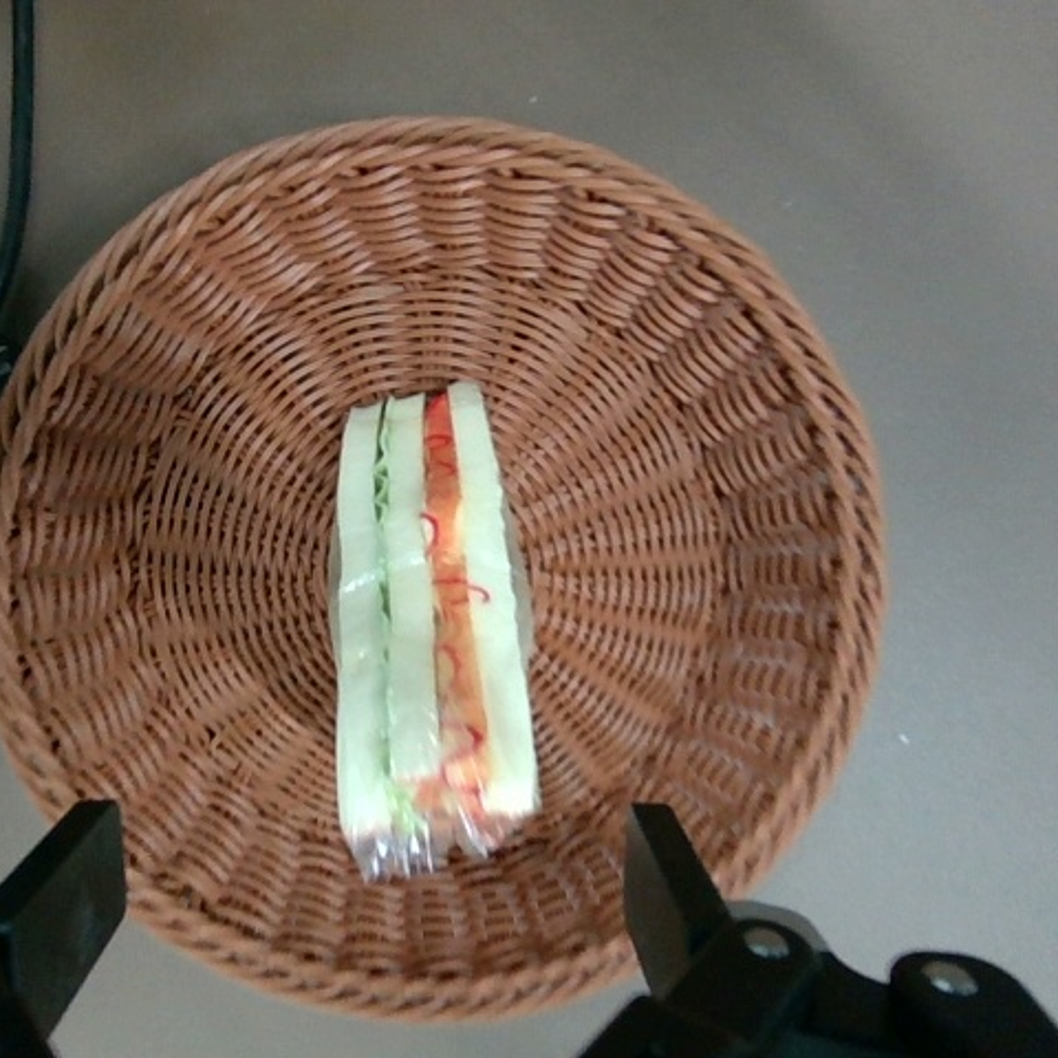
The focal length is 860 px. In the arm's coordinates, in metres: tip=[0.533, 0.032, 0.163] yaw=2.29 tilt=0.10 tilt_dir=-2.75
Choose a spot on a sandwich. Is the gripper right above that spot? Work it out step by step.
Sandwich: at (433, 629)
Spot straight below the gripper: (387, 744)
Offset right in the image ≈ 0.013 m
Offset up in the image ≈ 0.024 m
Image right, in the arm's axes = (cos(yaw), sin(yaw)) = (cos(2.29), sin(2.29)) = (-0.659, 0.752)
Image up, in the arm's axes = (-sin(yaw), cos(yaw)) = (-0.752, -0.659)
Move = offset right * image right + offset up * image up = 0.013 * (-0.659, 0.752) + 0.024 * (-0.752, -0.659) = (-0.027, -0.006) m
Target = tip + move = (0.533, 0.032) + (-0.027, -0.006) = (0.506, 0.026) m
Distance to move = sqrt((-0.027)^2 + (-0.006)^2) = 0.028 m
Lined up (within 0.02 m)? 0.028 >= 0.02, so no
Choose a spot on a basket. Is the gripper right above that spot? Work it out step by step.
Basket: at (175, 441)
Spot straight below the gripper: (387, 744)
Offset right in the image ≈ -0.077 m
Offset up in the image ≈ 0.078 m
Image right, in the arm's axes = (cos(yaw), sin(yaw)) = (cos(2.29), sin(2.29)) = (-0.659, 0.752)
Image up, in the arm's axes = (-sin(yaw), cos(yaw)) = (-0.752, -0.659)
Move = offset right * image right + offset up * image up = -0.077 * (-0.659, 0.752) + 0.078 * (-0.752, -0.659) = (-0.008, -0.109) m
Target = tip + move = (0.533, 0.032) + (-0.008, -0.109) = (0.525, -0.077) m
Distance to move = sqrt((-0.008)^2 + (-0.109)^2) = 0.109 m
Lined up (within 0.02 m)? 0.109 >= 0.02, so no
